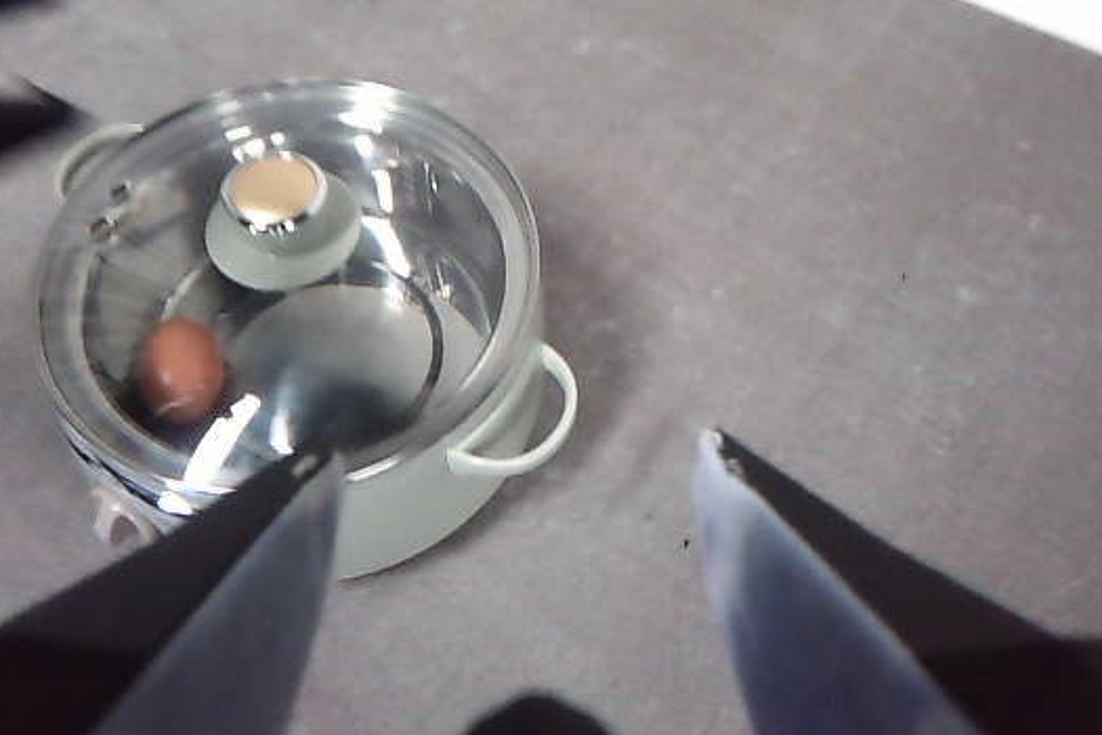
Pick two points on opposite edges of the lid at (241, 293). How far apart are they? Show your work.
Actual size ≈ 23.3 cm
Opposite edges: (41, 335), (534, 233)
Size in pixels = √((534 - 41)² + (335 - 233)²) = 503 px
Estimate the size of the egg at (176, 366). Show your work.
Actual size ≈ 4.9 cm
Opposite edges: (146, 336), (214, 404)
Size in pixels = √((214 - 146)² + (404 - 336)²) = 96 px
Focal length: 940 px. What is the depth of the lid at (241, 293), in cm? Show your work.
Distance from the camera = focal length · actual size / size in pixels = 940 · 23.3 / 503 = 43.5 cm
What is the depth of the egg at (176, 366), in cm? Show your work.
Distance from the camera = focal length · actual size / size in pixels = 940 · 4.9 / 96 = 48.0 cm
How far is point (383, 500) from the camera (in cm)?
42.1
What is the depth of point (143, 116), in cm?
68.9
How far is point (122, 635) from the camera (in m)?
0.077
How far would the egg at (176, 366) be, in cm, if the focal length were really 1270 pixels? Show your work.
Distance from the camera = focal length · actual size / size in pixels = 1270 · 4.9 / 96 = 64.8 cm
